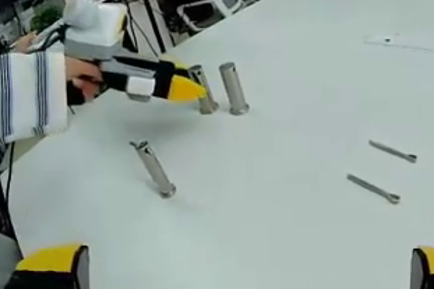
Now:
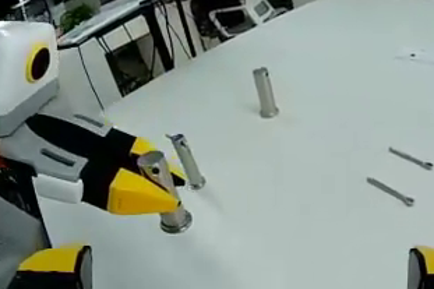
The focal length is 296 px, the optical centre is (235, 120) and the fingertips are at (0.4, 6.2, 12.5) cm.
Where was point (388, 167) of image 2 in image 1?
[369, 161]
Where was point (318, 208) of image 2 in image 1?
[297, 211]
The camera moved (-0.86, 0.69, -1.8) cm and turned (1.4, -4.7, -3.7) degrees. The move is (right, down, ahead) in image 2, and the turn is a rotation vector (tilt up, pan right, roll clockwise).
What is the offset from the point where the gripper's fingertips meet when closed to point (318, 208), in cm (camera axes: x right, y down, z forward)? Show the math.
In image 1: (297, 211)
Lens distortion: too large to triangulate
Depth by eye ≈ 24.3 cm
Right of the camera ≈ 7.3 cm
Down from the camera ≈ 7.7 cm
From the fingertips = (right, down, depth) − fingertips = (7.3, 7.7, 24.3) − (0.4, 6.2, 12.5) = (6.9, 1.5, 11.8) cm
Would closing now pinch that exact spot? no
